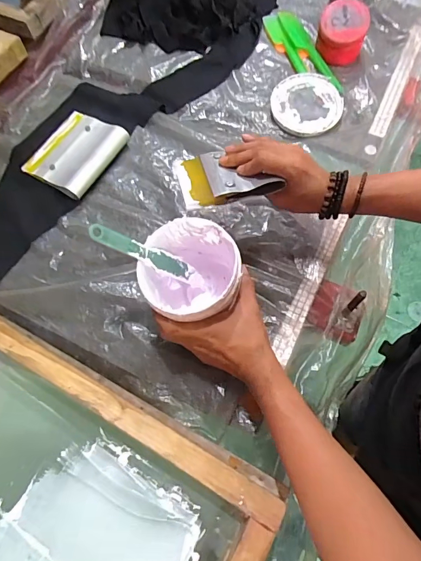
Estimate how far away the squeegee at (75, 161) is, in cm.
66.7
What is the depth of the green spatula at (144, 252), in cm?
46.7
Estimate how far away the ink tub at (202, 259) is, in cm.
50.3
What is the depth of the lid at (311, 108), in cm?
70.2
